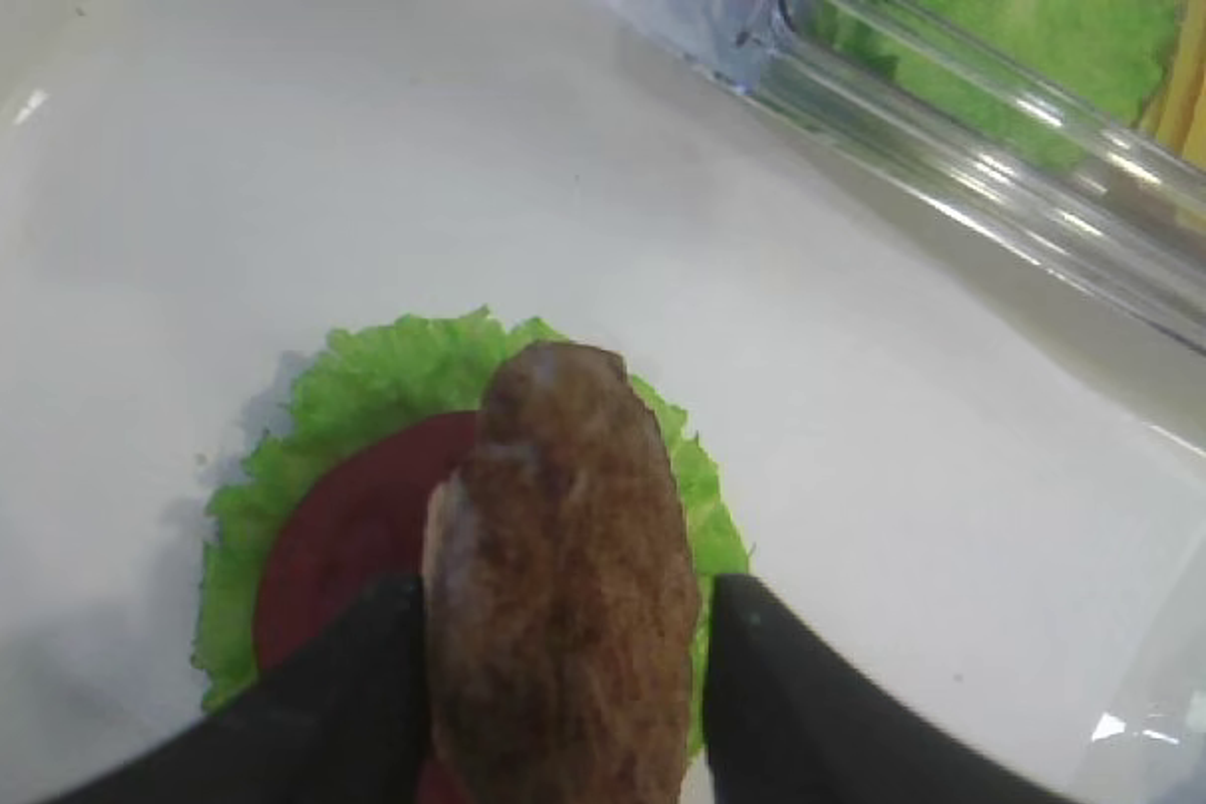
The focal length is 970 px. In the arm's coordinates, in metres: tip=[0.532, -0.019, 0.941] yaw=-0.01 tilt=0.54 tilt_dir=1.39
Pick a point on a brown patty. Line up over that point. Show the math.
Brown patty: at (562, 637)
Going straight down, the gripper lands at: (571, 647)
Gap right in the picture ≈ -0.002 m
Gap up in the picture ≈ 0.002 m
Picture right, in the arm's axes = (cos(yaw), sin(yaw)) = (cos(-0.01), sin(-0.01)) = (1.000, -0.010)
Picture up, in the arm's axes = (-sin(yaw), cos(yaw)) = (0.010, 1.000)
Move = gap right × picture right + gap up × picture up = -0.002 × (1.000, -0.010) + 0.002 × (0.010, 1.000) = (-0.002, 0.002) m
Target = tip + move = (0.532, -0.019) + (-0.002, 0.002) = (0.530, -0.017) m
Distance to move = √((-0.002)² + 0.002²) = 0.003 m
Already lined up (within 0.02 m)? 0.003 < 0.02, so yes
